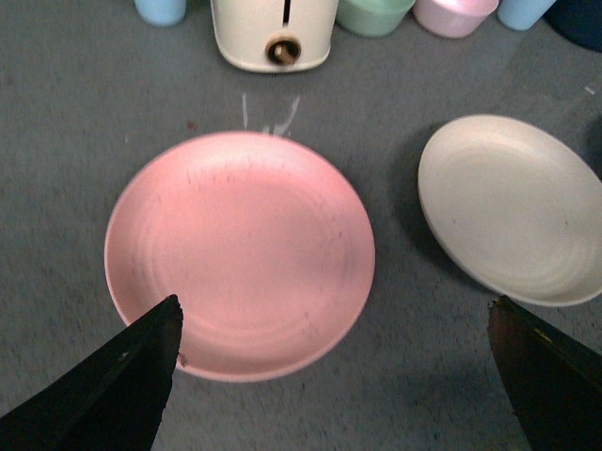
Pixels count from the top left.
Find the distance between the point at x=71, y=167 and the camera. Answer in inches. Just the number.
13.9
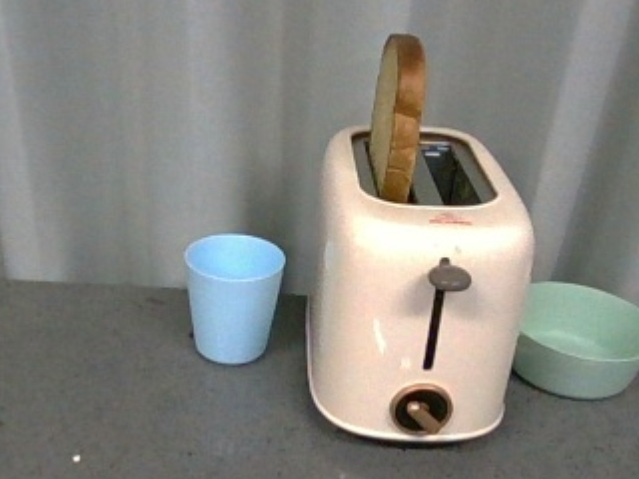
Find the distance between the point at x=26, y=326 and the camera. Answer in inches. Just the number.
25.6
